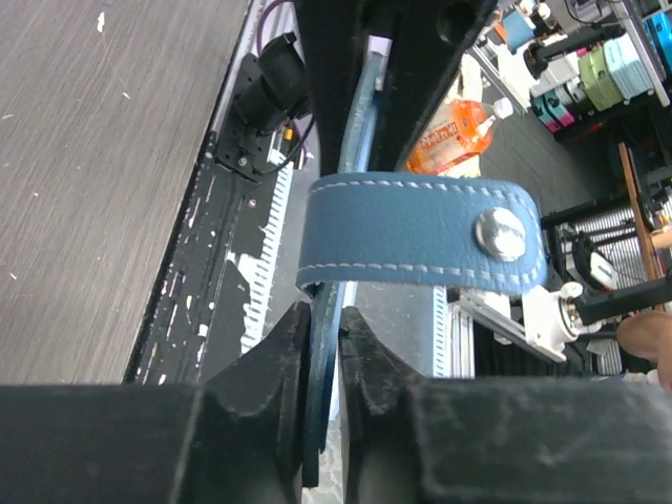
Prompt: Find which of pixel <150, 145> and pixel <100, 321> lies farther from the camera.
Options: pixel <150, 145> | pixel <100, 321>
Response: pixel <150, 145>

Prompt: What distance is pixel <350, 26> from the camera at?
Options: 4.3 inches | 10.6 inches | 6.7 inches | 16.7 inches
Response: 4.3 inches

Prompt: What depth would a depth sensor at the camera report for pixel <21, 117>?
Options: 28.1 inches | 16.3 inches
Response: 16.3 inches

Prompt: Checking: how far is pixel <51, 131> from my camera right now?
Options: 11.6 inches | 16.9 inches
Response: 16.9 inches

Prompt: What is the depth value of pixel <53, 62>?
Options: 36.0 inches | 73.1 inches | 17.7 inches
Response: 17.7 inches

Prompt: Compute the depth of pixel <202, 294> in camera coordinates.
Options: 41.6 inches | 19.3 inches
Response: 19.3 inches

